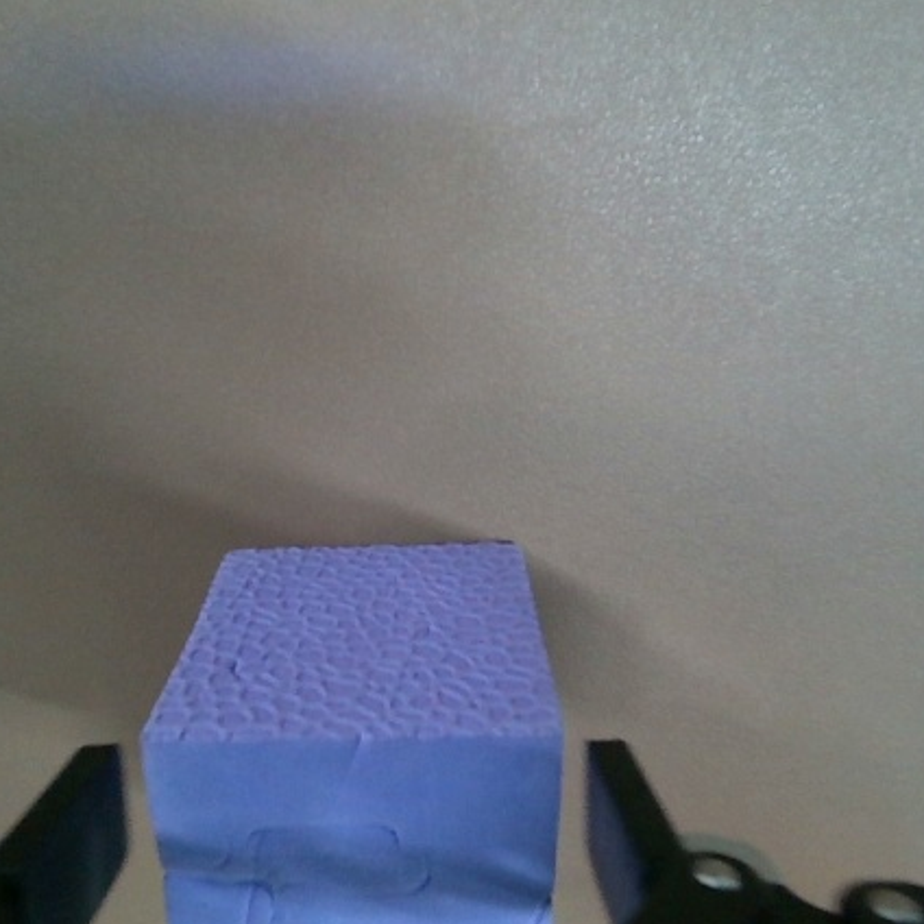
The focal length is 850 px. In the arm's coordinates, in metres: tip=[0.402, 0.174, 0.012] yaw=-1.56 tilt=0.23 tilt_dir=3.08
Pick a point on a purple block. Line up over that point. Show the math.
Purple block: at (354, 766)
Where the gripper would land: (362, 706)
Offset right in the picture ≈ 0.003 m
Offset up in the picture ≈ 0.036 m (measured in the arm's xy plane; from this camera angle, the point appears below the landing spot)
Picture right, in the arm's axes = (cos(yaw), sin(yaw)) = (cos(-1.56), sin(-1.56)) = (0.011, -1.000)
Picture up, in the arm's axes = (-sin(yaw), cos(yaw)) = (1.000, 0.011)
Move = offset right * picture right + offset up * picture up = 0.003 * (0.011, -1.000) + 0.036 * (1.000, 0.011) = (0.036, -0.003) m
Target = tip + move = (0.402, 0.174) + (0.036, -0.003) = (0.438, 0.171) m
Distance to move = sqrt(0.036^2 + (-0.003)^2) = 0.036 m
Lined up before the move (within 0.02 m)? 0.036 >= 0.02, so no
